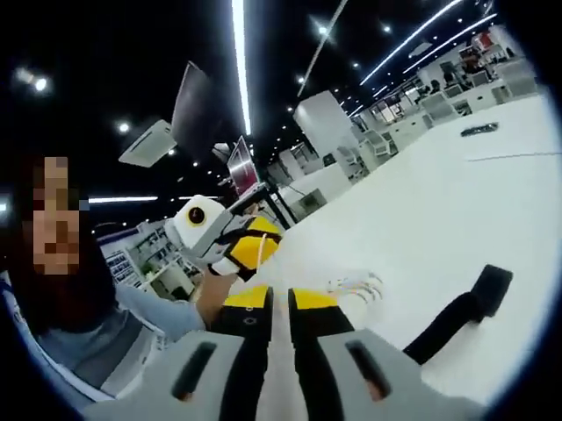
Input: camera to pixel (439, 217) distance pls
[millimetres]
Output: Around 229mm.
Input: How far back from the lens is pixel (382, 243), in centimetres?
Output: Around 29.2cm.
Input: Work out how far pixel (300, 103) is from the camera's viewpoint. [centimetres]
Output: Around 445.4cm.
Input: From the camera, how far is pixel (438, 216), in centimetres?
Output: Around 23.4cm.
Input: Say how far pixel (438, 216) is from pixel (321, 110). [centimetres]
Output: Around 501.2cm.
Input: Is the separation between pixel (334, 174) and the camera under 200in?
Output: Yes.
